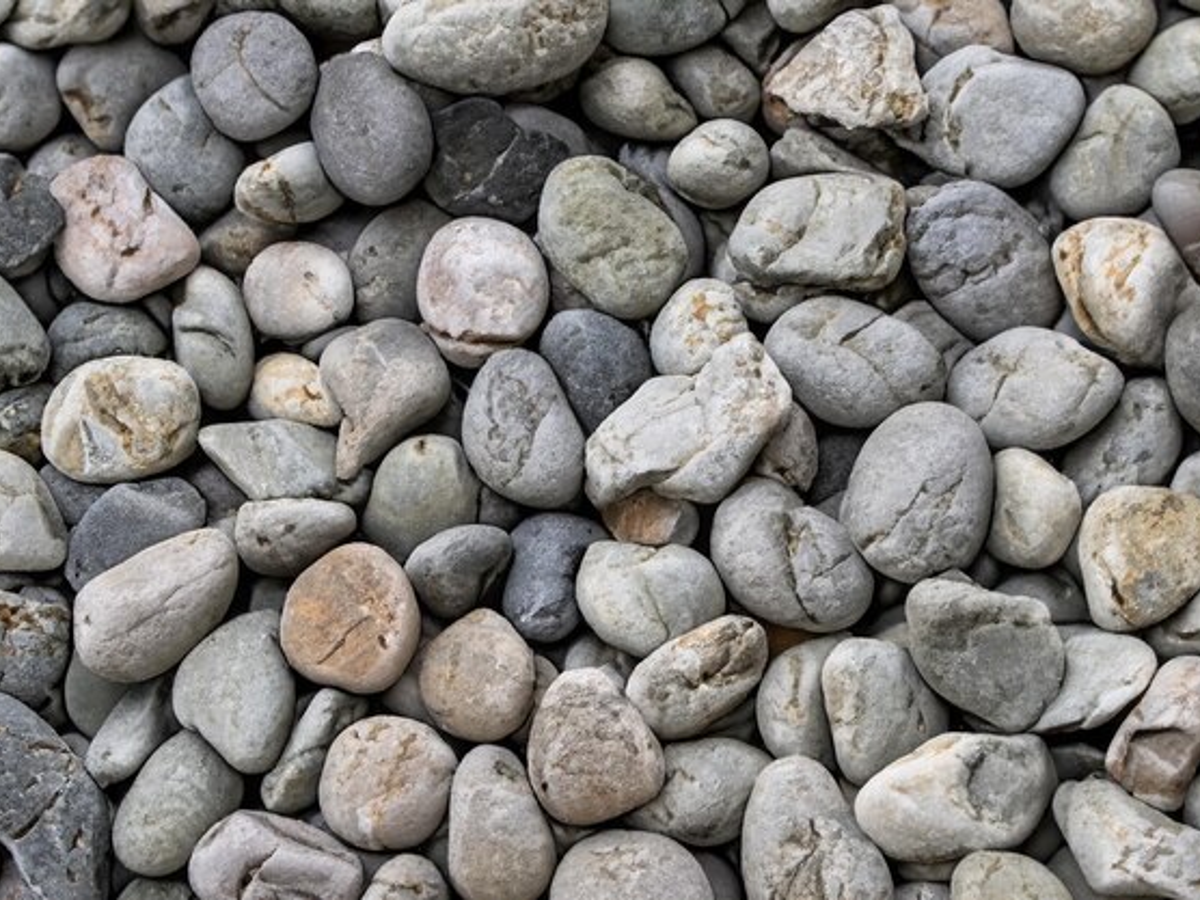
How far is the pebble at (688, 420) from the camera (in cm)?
80.0
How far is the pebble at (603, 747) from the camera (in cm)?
77.9
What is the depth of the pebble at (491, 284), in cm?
82.9
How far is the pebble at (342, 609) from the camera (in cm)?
79.7
